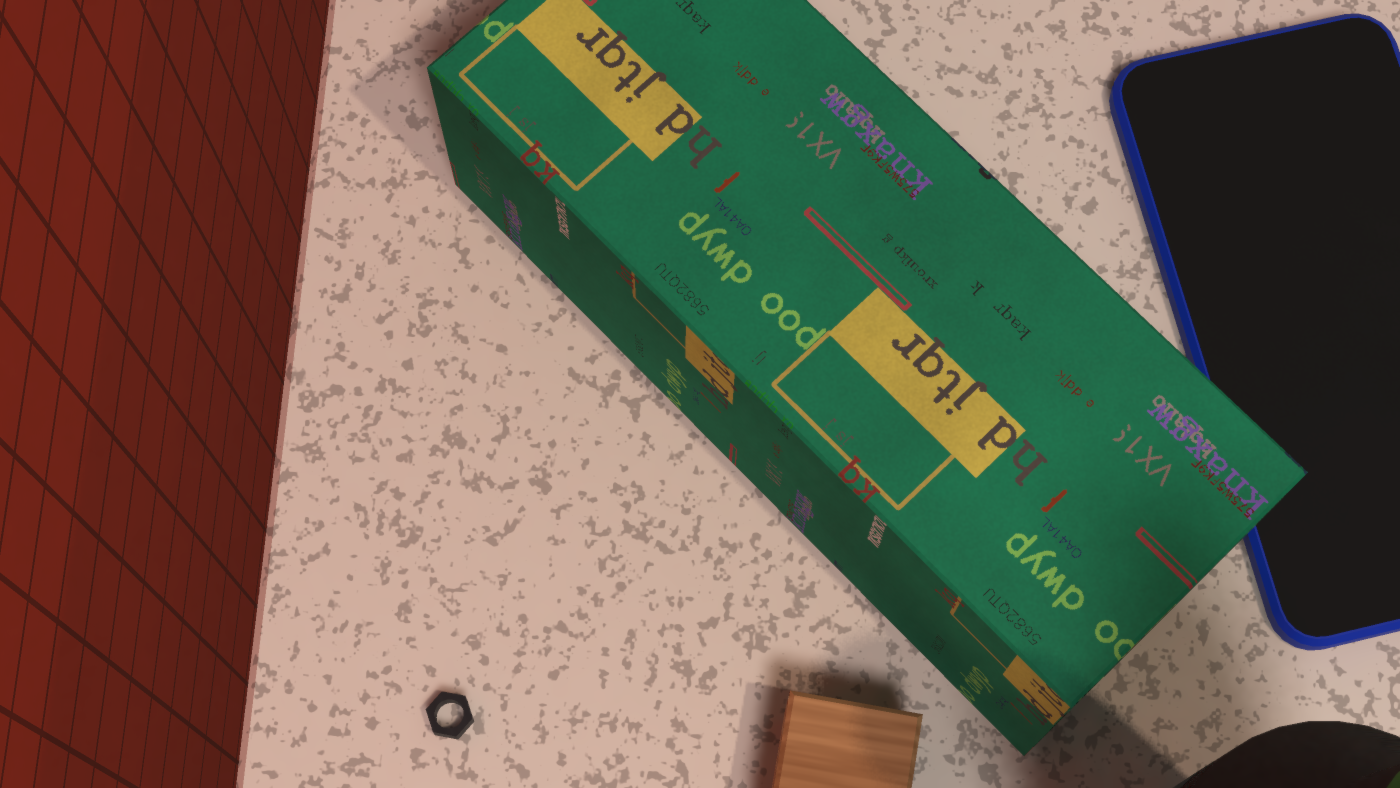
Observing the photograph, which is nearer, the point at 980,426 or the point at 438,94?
the point at 980,426

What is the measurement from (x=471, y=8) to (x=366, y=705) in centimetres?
17.9

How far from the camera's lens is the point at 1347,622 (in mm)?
559

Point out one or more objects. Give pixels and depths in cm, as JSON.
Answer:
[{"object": "box", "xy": [863, 329], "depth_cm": 51.2}]

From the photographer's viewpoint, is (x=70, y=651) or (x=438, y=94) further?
(x=70, y=651)

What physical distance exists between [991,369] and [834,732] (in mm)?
88

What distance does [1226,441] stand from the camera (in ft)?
1.66

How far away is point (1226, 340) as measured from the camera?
57.9cm

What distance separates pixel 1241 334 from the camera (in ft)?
1.90

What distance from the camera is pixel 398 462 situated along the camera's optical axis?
57.7 cm

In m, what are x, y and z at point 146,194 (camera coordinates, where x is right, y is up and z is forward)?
(-0.224, 0.081, 0.972)

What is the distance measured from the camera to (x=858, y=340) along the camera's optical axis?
0.51 m

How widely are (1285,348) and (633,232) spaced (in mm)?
168

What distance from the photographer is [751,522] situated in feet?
1.88

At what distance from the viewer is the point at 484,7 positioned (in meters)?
0.61

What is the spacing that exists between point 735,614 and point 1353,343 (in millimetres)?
162

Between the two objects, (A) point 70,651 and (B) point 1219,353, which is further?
(A) point 70,651

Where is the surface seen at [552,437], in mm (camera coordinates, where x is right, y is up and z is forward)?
(-35, -10, 579)
